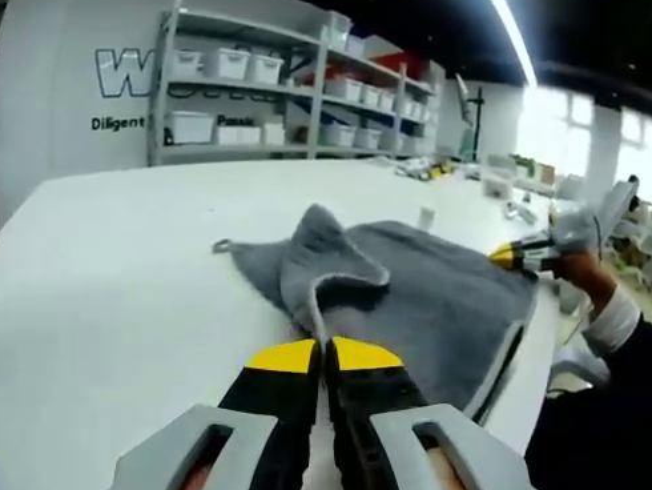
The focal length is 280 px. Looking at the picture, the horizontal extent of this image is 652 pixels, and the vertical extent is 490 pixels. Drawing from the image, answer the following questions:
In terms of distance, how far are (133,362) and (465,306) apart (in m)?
0.332

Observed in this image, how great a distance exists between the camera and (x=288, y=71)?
2.852m

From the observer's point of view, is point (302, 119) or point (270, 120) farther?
point (302, 119)

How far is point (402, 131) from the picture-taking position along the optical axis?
4.584 meters

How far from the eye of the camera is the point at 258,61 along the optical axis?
6.502ft

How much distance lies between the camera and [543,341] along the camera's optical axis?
0.246 meters

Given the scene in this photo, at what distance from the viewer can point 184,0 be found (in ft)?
5.629

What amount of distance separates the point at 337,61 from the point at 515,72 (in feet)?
12.593

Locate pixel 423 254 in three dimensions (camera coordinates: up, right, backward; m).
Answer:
(-0.017, 0.150, -0.416)

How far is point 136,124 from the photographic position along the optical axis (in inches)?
78.48

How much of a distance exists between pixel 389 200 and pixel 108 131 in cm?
251.7

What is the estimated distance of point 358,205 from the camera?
68.6 cm

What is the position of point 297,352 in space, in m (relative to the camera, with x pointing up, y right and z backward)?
(-0.042, -0.011, -0.104)

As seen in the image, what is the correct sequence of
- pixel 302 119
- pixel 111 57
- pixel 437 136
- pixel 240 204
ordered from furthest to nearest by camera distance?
pixel 437 136, pixel 302 119, pixel 111 57, pixel 240 204

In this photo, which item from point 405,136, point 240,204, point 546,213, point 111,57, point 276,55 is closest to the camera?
point 240,204

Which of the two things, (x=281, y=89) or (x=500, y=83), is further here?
(x=500, y=83)

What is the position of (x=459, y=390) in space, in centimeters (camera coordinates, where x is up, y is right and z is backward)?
(-10.9, 9.7, -17.1)

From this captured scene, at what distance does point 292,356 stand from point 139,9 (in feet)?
10.079

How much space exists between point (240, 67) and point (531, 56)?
473.5cm

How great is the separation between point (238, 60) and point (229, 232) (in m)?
2.095

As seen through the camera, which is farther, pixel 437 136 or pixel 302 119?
pixel 437 136

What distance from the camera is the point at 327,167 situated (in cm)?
121.0

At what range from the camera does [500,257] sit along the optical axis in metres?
0.409
